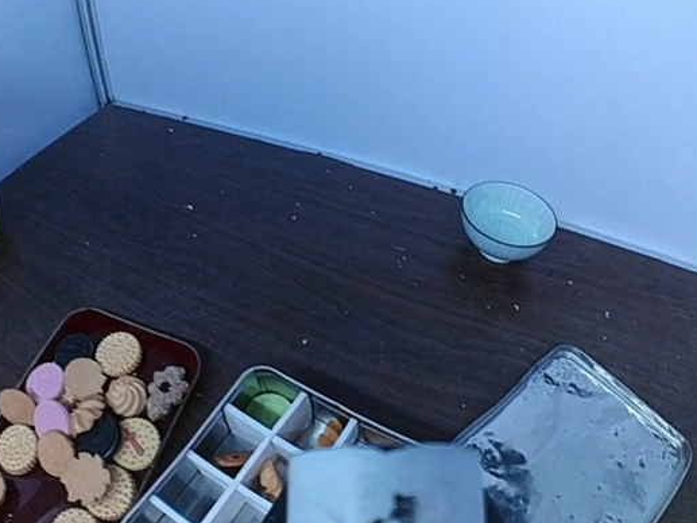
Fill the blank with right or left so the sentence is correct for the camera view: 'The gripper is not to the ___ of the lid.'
Right.
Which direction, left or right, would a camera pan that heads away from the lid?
Left.
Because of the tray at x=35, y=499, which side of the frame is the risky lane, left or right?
Left.
